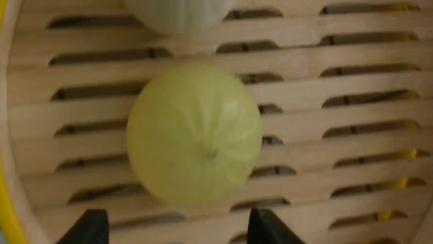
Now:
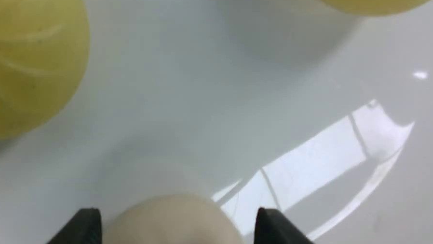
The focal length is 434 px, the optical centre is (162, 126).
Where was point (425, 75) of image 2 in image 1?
out of view
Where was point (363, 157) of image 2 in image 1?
out of view
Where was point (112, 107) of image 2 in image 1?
out of view
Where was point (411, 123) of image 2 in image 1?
out of view
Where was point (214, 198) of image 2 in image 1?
out of view
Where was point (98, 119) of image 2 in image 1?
out of view
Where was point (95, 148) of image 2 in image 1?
out of view
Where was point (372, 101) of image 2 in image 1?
out of view
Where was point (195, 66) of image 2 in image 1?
out of view
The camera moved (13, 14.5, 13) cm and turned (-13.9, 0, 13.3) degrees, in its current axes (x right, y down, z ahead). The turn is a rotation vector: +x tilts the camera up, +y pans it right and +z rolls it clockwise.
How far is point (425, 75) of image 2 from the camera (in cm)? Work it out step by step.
Match in image 1: out of view, so can't triangulate
Estimated depth ≈ 17.5 cm
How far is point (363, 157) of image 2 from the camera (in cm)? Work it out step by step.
Match in image 1: out of view, so can't triangulate
Estimated depth ≈ 17.7 cm
